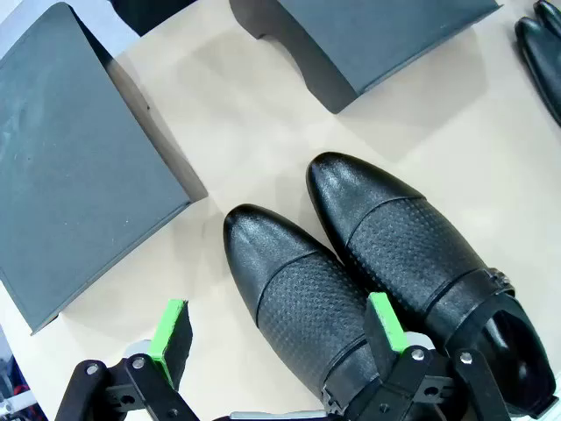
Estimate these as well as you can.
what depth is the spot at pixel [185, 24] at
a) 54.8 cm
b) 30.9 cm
b)
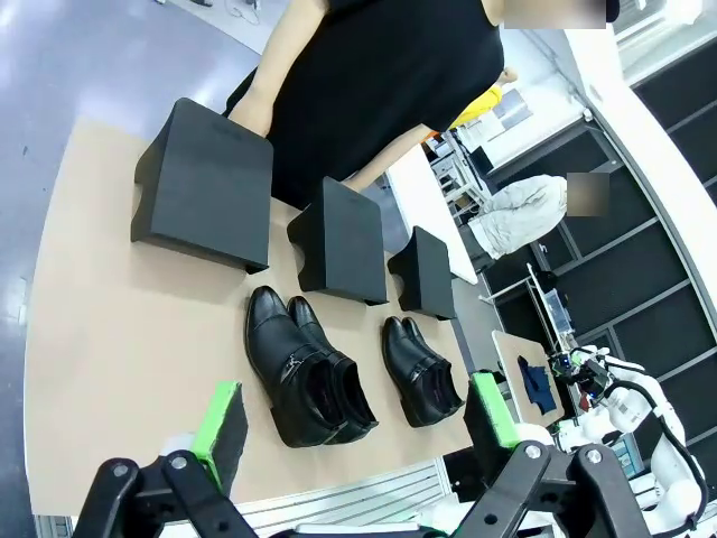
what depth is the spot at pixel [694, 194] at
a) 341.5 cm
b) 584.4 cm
a)
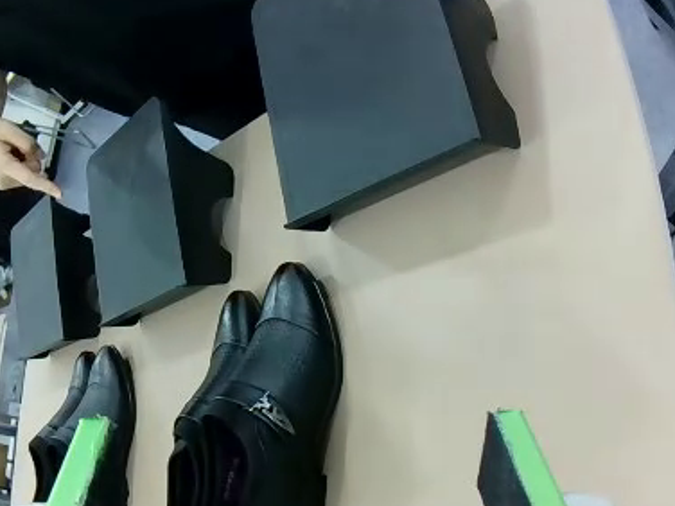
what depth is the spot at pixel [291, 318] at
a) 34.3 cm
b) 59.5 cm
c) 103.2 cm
b)
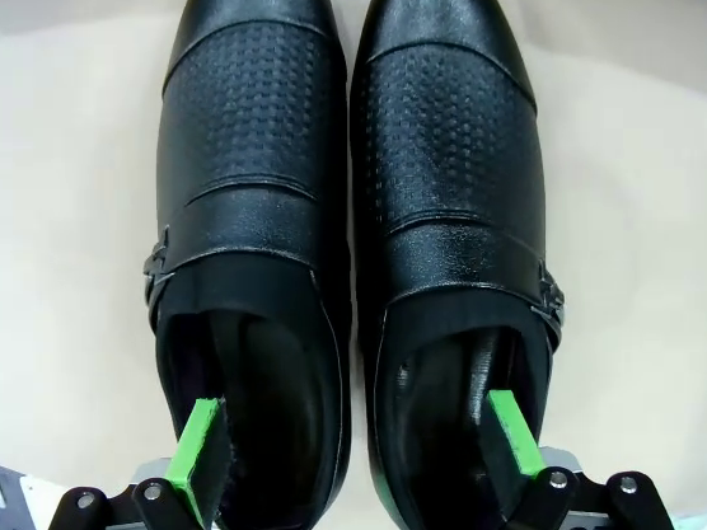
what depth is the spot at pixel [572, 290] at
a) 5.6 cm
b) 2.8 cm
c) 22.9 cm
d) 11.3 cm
c)
